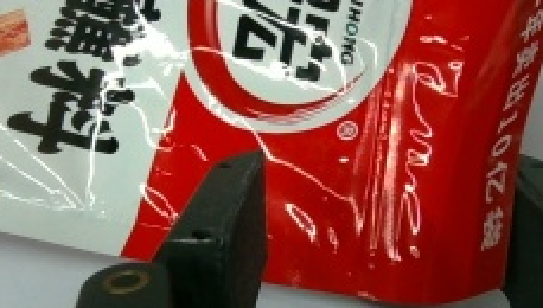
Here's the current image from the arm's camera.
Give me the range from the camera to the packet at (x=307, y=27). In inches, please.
Around 5.6 inches.
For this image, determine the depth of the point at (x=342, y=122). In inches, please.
Somewhere near 5.0 inches.
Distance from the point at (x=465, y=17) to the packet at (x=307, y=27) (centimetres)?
My estimate is 4.3 centimetres.
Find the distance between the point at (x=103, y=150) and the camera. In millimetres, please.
The camera is 137 millimetres from the point at (x=103, y=150).
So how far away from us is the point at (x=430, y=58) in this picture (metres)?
Roughly 0.129 metres from the viewpoint.
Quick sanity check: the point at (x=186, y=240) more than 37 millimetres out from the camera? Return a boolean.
true
